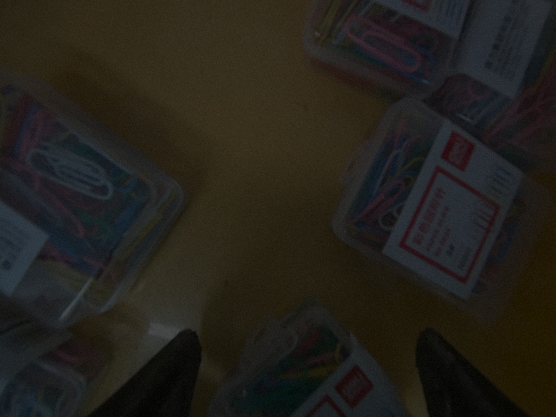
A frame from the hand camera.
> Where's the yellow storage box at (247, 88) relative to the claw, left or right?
left
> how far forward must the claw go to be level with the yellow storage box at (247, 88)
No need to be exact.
47 mm
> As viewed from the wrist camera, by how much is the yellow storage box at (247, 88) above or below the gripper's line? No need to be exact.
up 79 mm
